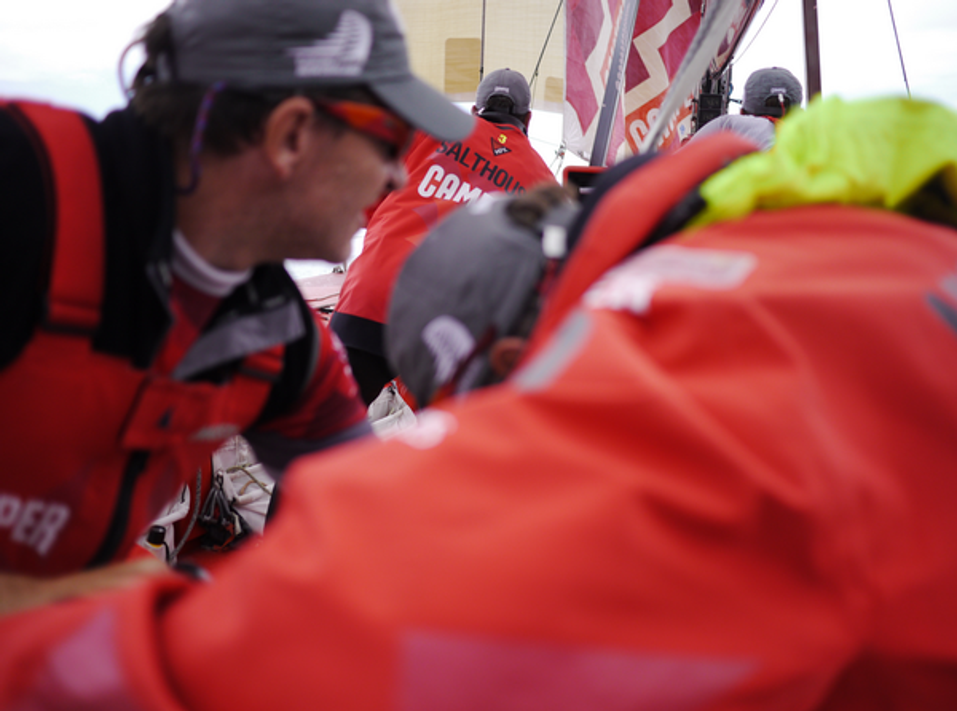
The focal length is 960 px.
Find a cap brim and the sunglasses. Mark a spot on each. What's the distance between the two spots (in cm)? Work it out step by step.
Cap brim: pixel (425, 109), depth ≈ 108.6 cm
Sunglasses: pixel (372, 125), depth ≈ 105.0 cm
Gap across the image ≈ 6.2 cm
Depth gap = 108.6 - 105.0 = 3.6 cm
Distance = √(gap across the image² + depth gap²) = √(6.2² + 3.6²) = 7.2 cm
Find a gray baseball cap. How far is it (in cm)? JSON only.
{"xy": [464, 295], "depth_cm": 76.3}
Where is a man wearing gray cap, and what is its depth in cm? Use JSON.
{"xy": [428, 206], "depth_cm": 209.3}
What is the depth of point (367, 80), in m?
1.038
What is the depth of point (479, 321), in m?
0.754
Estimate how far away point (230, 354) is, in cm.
107.5
